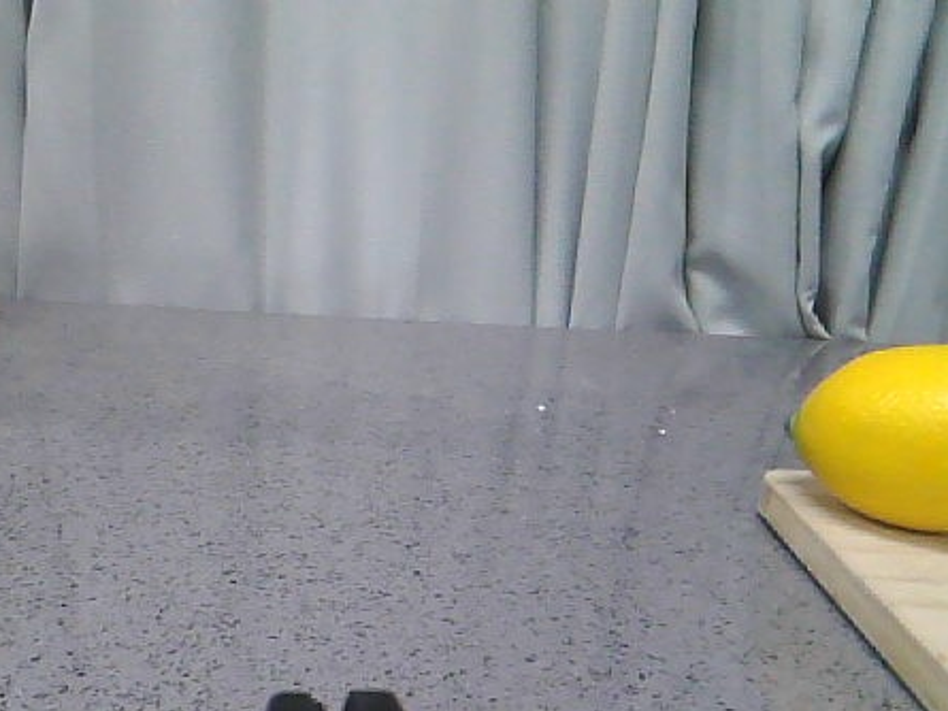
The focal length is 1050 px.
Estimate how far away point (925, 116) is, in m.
0.70
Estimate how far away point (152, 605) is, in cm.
34.7
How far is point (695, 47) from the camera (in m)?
0.70
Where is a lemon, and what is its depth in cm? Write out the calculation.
Location: (910, 431)
Edges: (903, 348), (903, 526)
Size in the image = 526 − 348 = 178 px
Physical size ≈ 6.3 cm
Depth = focal length × physical size / size in the image = 1050 × 6.3 / 178 = 37.2 cm
